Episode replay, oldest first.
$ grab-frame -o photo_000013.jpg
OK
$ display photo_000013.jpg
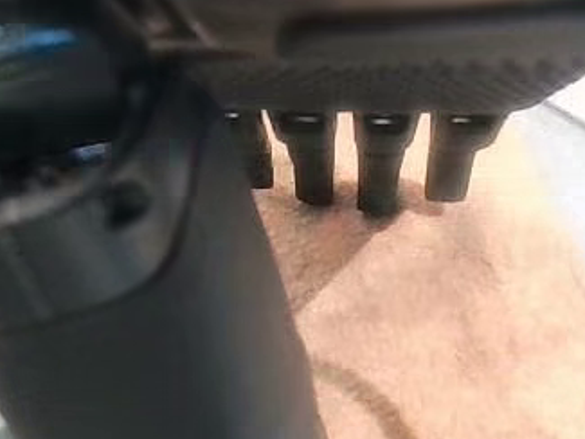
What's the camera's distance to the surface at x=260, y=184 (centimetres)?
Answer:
That's 17.8 cm.
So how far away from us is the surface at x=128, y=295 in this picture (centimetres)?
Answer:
About 5.1 cm.
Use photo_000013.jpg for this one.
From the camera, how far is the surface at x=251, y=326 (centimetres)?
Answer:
6.2 cm or so.
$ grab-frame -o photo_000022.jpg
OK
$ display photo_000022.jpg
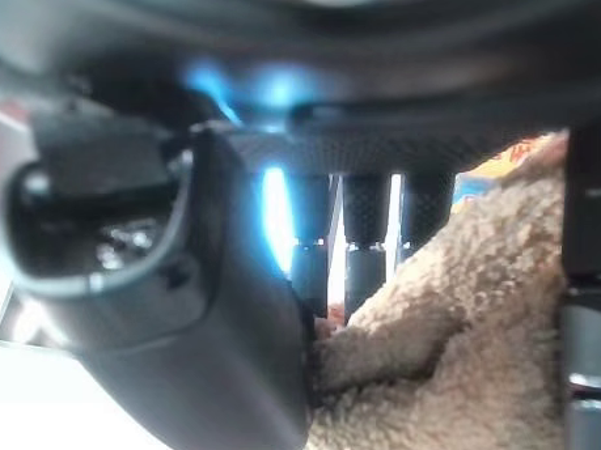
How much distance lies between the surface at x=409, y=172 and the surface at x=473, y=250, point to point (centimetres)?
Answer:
Somewhere around 2.3 cm.
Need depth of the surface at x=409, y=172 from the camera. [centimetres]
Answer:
About 8.8 cm.
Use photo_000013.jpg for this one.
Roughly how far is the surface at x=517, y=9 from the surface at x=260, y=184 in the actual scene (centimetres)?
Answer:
12.9 cm
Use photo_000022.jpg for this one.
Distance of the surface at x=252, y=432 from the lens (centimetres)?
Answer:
That's 7.6 cm.
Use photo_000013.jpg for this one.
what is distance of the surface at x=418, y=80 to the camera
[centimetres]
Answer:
Around 7.2 cm.
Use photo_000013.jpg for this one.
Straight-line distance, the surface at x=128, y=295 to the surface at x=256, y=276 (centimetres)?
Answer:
That's roughly 1.6 cm.
